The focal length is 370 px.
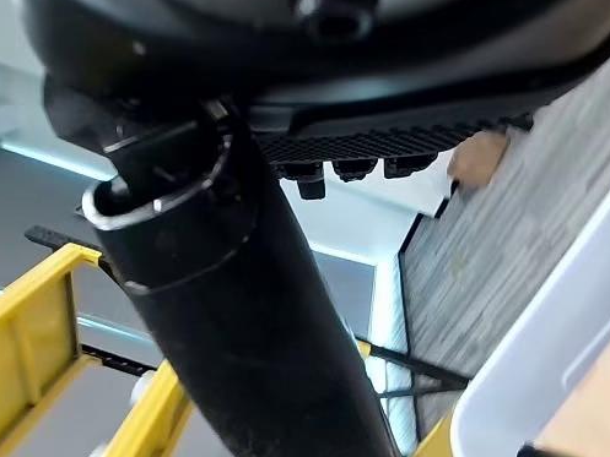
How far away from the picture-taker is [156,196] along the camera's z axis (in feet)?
0.20

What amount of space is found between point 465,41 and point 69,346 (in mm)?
693

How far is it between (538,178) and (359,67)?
1511mm

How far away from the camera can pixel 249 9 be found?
4.8 cm

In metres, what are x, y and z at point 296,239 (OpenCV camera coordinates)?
(-0.002, 0.002, 0.070)

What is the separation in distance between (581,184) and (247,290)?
1.33 m

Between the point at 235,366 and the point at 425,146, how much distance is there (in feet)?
0.19

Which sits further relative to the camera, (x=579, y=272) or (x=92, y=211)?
(x=579, y=272)

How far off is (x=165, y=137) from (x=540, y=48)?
0.183 ft

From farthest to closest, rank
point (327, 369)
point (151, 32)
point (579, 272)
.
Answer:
point (579, 272)
point (327, 369)
point (151, 32)

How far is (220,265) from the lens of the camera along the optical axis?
61mm

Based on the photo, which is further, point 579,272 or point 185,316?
point 579,272

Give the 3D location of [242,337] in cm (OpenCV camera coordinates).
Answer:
(-1.1, 2.0, 6.5)

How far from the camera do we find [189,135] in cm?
5.8

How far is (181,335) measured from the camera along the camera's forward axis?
64 millimetres

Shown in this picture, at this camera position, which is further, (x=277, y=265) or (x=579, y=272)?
(x=579, y=272)

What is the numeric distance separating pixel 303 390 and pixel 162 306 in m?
0.03

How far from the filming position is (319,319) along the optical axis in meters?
0.07

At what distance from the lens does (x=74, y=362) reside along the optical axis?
595 millimetres

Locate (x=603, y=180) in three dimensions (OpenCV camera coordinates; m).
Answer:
(0.815, -0.130, 1.011)

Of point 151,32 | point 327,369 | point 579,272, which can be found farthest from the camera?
point 579,272

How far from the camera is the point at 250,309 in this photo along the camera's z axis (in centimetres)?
6.4

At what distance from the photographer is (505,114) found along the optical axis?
0.07 metres
